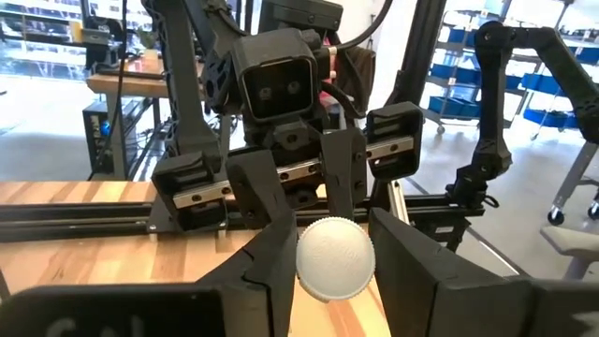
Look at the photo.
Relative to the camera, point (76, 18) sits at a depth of 3.32 m.
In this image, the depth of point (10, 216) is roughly 0.46 m.
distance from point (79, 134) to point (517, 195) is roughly 4.09 m
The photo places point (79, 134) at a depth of 2.66 m.
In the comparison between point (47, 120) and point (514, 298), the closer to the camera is point (514, 298).
